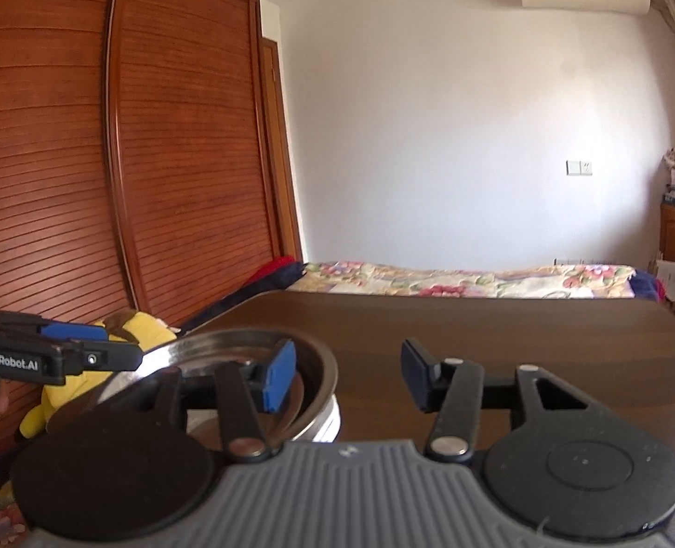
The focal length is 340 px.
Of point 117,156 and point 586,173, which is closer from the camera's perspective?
point 117,156

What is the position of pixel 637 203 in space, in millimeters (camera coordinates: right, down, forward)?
(1780, -412, 1437)

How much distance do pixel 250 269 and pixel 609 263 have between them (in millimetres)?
2017

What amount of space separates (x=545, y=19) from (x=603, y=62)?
0.437 meters

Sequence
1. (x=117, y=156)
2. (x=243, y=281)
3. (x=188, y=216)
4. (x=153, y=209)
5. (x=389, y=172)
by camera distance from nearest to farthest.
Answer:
(x=117, y=156) → (x=153, y=209) → (x=188, y=216) → (x=243, y=281) → (x=389, y=172)

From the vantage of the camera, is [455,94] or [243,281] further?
[455,94]

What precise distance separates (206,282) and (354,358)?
91.0 cm

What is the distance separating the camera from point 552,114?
156.1 cm

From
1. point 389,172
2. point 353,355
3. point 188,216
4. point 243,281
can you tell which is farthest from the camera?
point 389,172

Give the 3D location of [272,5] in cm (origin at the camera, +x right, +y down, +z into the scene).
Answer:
(-53.1, -207.1, 204.0)

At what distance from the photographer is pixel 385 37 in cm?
186.3

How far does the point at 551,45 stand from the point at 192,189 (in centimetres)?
208.4

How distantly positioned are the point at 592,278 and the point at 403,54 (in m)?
1.733

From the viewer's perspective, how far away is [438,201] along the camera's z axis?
2052 millimetres

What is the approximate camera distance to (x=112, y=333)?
0.657 meters

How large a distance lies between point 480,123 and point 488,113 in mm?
88

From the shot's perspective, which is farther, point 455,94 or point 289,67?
point 289,67

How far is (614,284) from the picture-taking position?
3.100ft

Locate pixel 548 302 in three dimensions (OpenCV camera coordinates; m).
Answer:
(0.292, 0.040, 0.415)

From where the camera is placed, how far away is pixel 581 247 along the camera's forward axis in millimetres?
1693

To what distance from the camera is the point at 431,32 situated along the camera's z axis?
172.3 cm

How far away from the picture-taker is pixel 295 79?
7.332 ft

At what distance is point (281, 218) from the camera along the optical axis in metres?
1.473
